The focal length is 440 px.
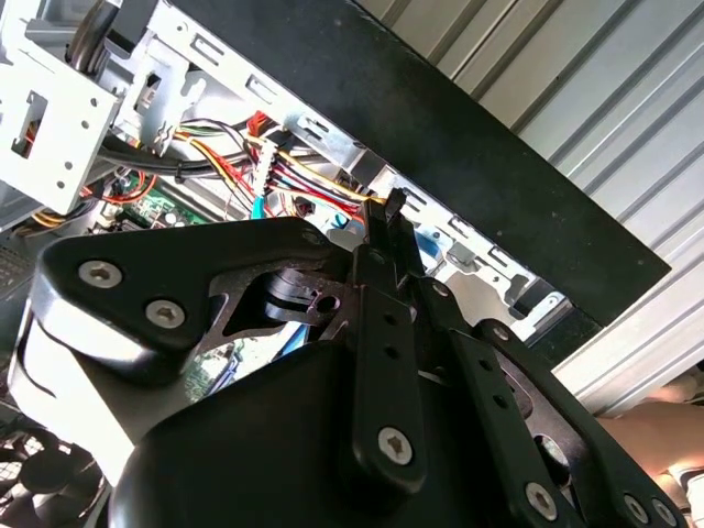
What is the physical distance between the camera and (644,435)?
43.5 cm

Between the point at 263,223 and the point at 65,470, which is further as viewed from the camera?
the point at 65,470

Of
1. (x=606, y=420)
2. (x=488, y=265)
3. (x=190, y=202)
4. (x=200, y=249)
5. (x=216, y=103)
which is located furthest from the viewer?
(x=606, y=420)

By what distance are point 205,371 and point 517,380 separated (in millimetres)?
363

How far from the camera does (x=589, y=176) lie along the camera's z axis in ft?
1.103

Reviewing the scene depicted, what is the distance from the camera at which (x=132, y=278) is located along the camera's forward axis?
7.7 centimetres

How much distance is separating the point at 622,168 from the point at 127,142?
35.9cm

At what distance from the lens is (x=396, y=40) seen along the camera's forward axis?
14.1 centimetres

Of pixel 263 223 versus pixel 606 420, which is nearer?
pixel 263 223

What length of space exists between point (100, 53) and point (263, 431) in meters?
0.177

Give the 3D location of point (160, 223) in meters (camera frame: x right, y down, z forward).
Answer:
(-0.150, -0.030, 0.341)

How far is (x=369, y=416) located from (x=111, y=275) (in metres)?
0.051

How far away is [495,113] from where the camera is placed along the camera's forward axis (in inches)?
12.51

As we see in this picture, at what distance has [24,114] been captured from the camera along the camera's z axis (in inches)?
6.56

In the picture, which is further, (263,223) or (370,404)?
(263,223)

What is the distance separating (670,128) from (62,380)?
39.3cm

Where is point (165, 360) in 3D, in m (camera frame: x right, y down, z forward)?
(-0.030, 0.016, 0.071)

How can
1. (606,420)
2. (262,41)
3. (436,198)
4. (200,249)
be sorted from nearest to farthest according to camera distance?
(200,249), (262,41), (436,198), (606,420)

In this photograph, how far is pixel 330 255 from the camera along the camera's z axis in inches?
4.93

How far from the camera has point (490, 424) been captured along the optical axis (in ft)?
0.259

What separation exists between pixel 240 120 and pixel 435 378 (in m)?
0.278

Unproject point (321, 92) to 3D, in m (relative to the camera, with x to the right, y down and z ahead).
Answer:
(-0.010, -0.058, 0.149)

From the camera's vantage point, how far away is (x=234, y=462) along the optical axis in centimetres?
5.9
